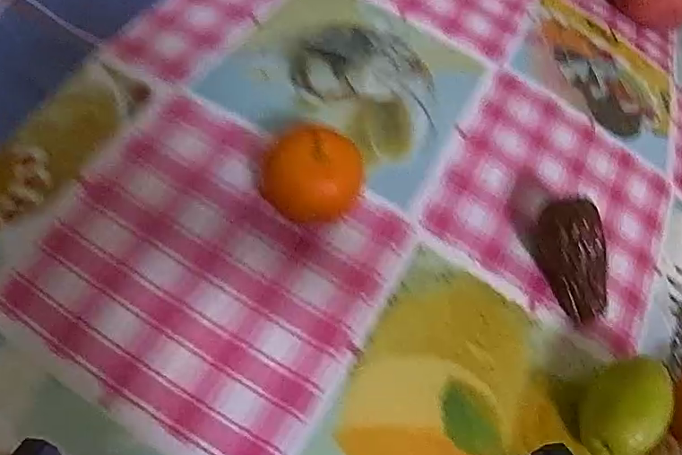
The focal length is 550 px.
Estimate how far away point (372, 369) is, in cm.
20.1
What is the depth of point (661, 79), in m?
0.31
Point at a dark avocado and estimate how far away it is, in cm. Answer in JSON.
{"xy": [573, 256], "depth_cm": 20.9}
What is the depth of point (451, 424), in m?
0.20
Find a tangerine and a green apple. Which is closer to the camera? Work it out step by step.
Tangerine: at (311, 173), depth ~ 19.6 cm
Green apple: at (628, 409), depth ~ 17.5 cm
Compare the depths: 17.5 < 19.6
Closer to the camera: green apple
